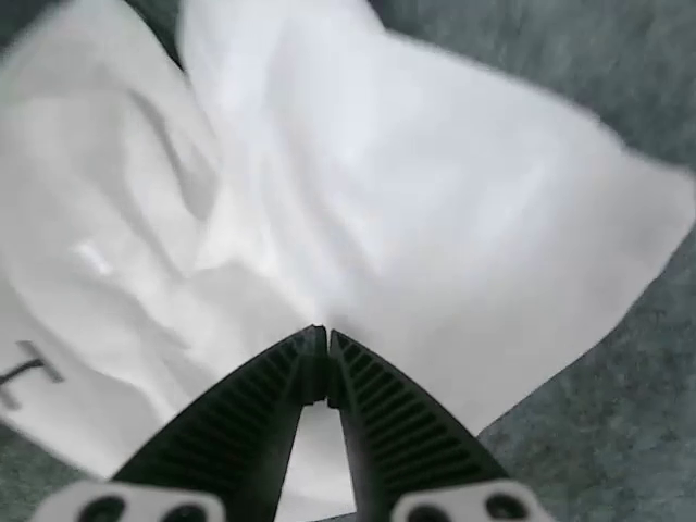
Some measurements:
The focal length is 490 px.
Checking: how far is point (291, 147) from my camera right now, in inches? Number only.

6.9

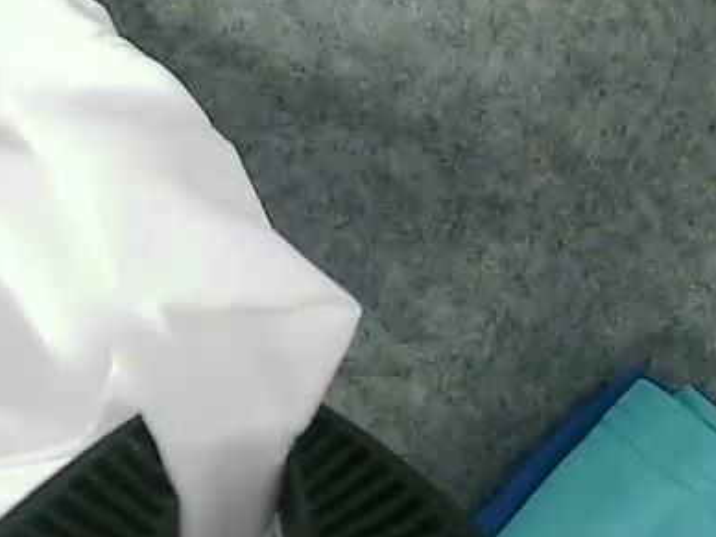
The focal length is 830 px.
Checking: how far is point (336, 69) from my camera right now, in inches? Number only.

9.7

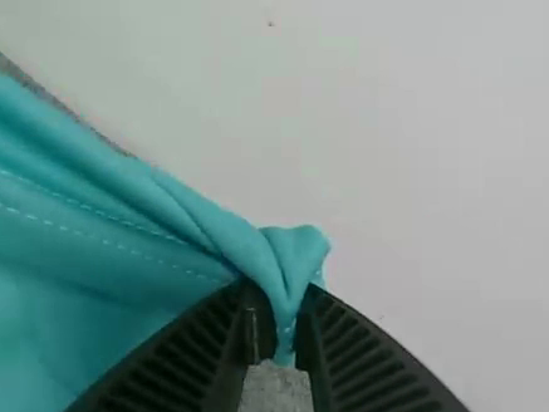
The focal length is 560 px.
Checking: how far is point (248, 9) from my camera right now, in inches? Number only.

11.4

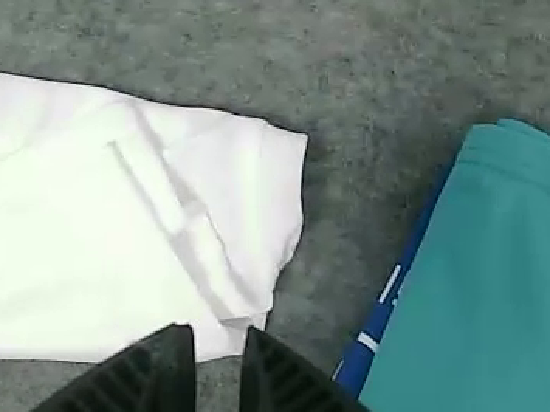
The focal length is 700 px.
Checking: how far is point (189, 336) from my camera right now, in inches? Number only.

5.1

